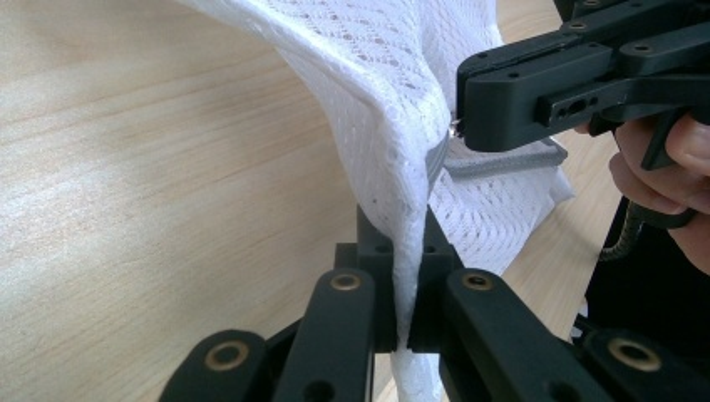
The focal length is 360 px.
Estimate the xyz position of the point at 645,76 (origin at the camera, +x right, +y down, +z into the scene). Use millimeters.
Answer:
(92, -39, 114)

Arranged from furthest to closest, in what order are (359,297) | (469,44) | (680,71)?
(469,44) → (680,71) → (359,297)

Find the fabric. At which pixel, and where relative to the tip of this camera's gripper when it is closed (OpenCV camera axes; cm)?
[394, 168], offset (-0.1, -1.5, -3.1)

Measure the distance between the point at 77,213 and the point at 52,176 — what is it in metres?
0.011

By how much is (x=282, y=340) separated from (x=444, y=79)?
0.591 ft

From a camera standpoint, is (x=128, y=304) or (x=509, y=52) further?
(x=509, y=52)

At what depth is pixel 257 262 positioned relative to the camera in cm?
12.7

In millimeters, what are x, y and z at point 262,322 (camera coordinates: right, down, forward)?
(-32, 41, 124)

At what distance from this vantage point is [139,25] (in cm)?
11.7

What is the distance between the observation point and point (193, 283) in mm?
112

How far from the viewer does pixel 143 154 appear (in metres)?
0.110

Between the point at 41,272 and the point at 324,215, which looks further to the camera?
the point at 324,215

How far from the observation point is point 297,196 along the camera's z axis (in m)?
0.143

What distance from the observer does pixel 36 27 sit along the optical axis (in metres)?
0.099

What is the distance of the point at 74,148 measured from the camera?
99mm

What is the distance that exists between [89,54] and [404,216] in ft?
0.340

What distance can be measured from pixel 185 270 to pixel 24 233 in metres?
0.039

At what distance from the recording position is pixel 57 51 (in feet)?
0.332
